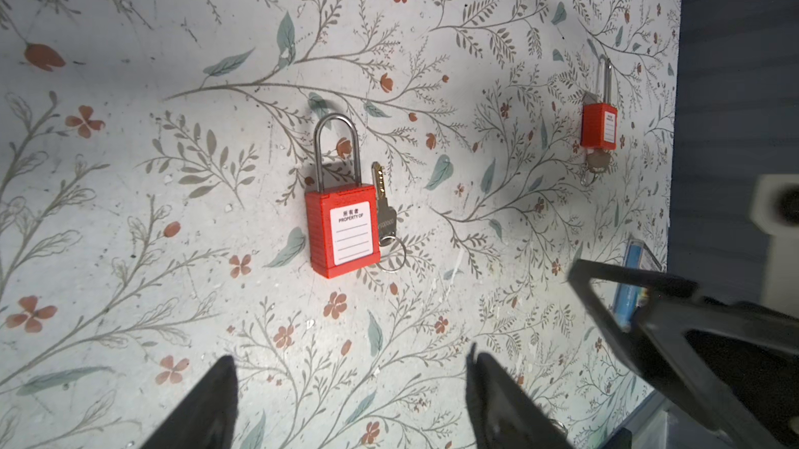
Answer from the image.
If we drive the gripper forward 0.04 metres, do the fingertips stop short of the point where they'd be even with the padlock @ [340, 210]? Answer in JSON. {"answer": true}
Is the gripper to the left or right of the steel shackle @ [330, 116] in the image? Answer in JSON. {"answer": "right"}
Relative to the padlock @ [340, 210], how far left/right, up/down and forward/back is the steel shackle @ [330, 116], using the camera's directions? [m] Count right and up and forward as positive. Answer in JSON. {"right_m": -0.01, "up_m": 0.05, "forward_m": 0.00}
